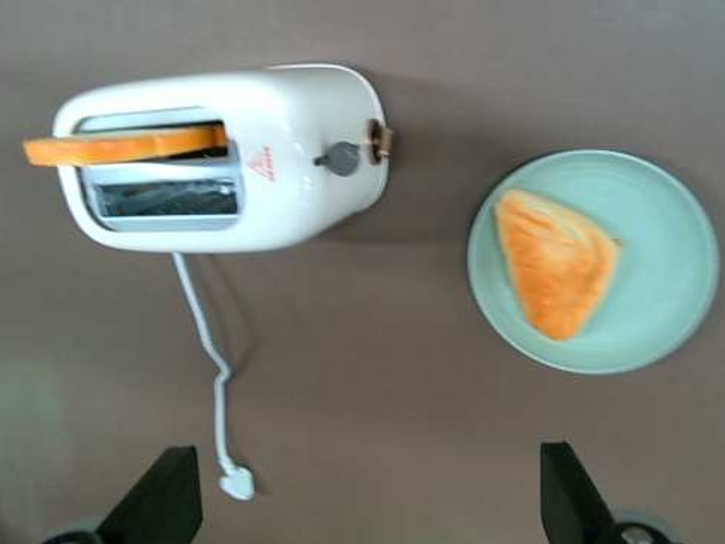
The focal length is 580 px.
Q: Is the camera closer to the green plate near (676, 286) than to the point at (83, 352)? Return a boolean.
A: True
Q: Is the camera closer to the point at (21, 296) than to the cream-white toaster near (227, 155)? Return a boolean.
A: False
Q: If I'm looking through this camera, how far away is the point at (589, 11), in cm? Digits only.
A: 42.8
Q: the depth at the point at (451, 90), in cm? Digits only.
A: 48.9
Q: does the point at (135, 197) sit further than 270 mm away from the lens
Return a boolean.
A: True
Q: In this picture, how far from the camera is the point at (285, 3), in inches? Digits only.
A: 20.4
